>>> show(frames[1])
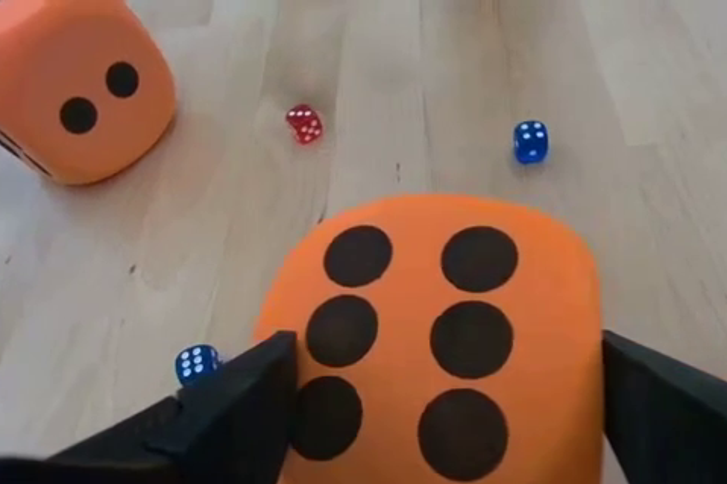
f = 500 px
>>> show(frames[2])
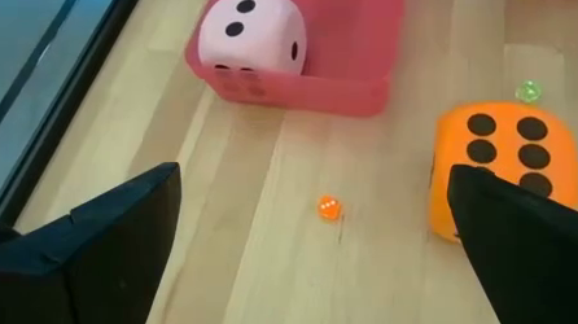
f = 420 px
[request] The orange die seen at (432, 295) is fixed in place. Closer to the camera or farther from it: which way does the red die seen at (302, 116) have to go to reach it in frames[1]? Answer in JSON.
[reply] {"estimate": "closer"}
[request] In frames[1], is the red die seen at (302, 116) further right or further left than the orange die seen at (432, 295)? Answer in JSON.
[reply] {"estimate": "left"}
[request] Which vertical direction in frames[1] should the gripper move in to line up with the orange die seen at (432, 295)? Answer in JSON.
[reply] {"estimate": "up"}
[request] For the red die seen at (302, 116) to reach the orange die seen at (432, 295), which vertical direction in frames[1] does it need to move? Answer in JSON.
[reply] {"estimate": "down"}
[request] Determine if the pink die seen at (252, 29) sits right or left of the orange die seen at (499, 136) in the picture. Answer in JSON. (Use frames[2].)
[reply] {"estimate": "left"}
